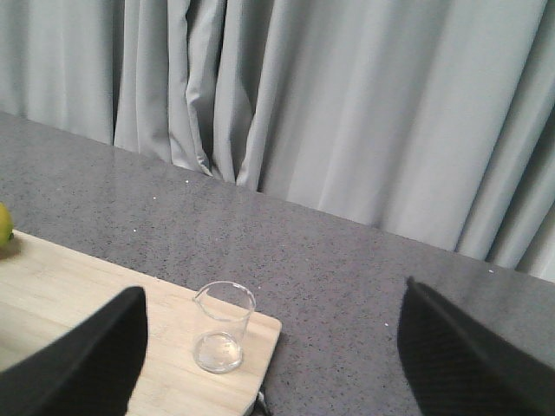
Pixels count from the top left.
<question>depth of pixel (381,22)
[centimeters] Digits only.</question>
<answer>59.5</answer>
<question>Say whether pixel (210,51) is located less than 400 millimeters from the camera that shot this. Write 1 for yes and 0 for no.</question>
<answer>0</answer>
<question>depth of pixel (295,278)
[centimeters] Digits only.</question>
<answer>53.8</answer>
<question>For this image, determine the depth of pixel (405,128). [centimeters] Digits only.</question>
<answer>66.3</answer>
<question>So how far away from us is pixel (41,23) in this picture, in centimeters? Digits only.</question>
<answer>76.9</answer>
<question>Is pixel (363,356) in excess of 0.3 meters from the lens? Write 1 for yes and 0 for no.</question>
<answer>1</answer>
